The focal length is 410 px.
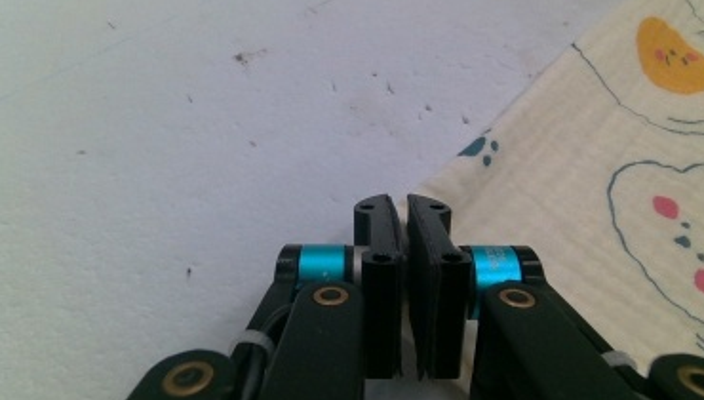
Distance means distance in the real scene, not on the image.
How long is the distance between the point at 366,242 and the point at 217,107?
0.284ft

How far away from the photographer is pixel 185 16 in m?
0.18

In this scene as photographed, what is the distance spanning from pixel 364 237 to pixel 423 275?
0.02 meters

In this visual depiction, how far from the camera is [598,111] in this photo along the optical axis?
6.29 inches

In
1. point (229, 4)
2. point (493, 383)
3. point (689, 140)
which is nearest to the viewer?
point (493, 383)

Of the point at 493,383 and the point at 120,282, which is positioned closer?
the point at 493,383

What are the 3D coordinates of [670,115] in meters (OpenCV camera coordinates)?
(0.126, -0.033, 0.161)

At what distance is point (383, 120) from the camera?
5.91 inches

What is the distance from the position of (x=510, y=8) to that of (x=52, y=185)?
20.1cm

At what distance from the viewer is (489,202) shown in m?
0.13

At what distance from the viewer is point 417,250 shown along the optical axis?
86mm

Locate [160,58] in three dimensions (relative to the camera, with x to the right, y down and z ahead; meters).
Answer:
(-0.075, -0.055, 0.163)

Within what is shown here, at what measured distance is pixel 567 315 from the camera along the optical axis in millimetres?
71

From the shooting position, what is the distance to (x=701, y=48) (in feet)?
0.61

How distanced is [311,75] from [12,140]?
10.4 centimetres

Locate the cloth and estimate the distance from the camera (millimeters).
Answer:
(604, 174), 141 millimeters

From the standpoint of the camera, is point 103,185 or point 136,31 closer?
point 103,185

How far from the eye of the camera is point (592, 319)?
111 mm
